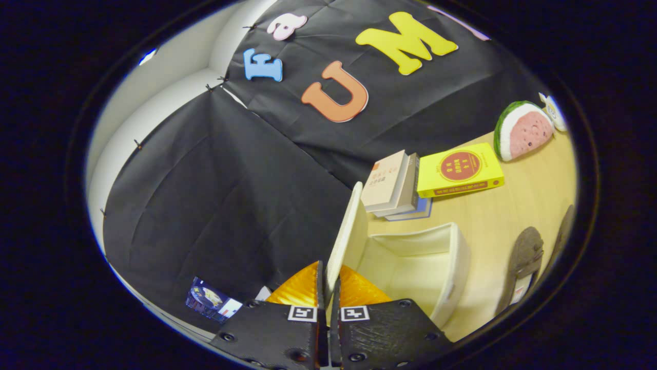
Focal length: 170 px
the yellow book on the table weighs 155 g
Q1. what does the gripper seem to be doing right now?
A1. it seems to be opening or closing the cream box, with its fingers at the edge of the upright lid.

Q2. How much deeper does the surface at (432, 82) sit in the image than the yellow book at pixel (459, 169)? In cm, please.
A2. 6.7 centimeters

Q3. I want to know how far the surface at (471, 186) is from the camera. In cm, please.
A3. 34.5 centimeters

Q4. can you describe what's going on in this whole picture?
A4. it's a round fisheye view of a light wooden table with some books, a cream-coloured open box and a few other items on it. black fabric hangs behind with colourful letters on it, and a dark gripper with orange fingers sticks in from the bottom.

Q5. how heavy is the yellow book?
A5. 155 g

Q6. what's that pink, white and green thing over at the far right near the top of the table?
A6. it looks like a watermelon slice, probably a soft toy or cushion.

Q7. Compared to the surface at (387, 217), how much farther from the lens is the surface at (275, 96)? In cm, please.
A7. 28.1 centimeters

